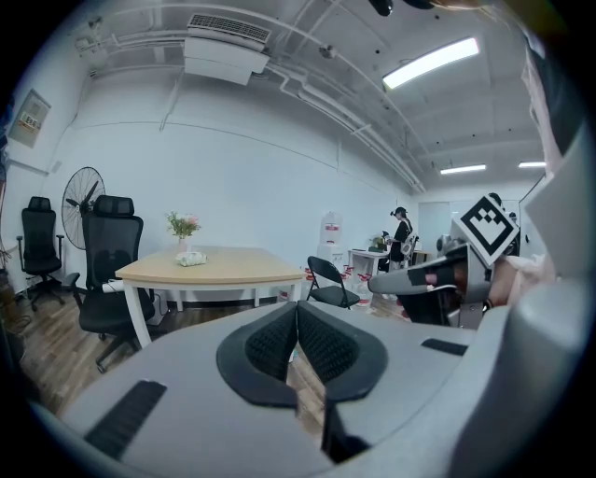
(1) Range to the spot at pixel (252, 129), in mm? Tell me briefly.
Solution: The spot at pixel (252, 129) lies at roughly 1477 millimeters from the camera.
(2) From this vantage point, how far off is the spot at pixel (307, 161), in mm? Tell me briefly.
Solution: The depth of the spot at pixel (307, 161) is 1916 millimeters.
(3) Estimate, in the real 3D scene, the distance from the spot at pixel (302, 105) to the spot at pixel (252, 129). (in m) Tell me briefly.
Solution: The spot at pixel (302, 105) and the spot at pixel (252, 129) are 1.102 meters apart.
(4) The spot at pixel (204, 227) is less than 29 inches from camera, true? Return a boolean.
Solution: false
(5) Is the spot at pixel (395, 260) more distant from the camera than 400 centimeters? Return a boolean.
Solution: false
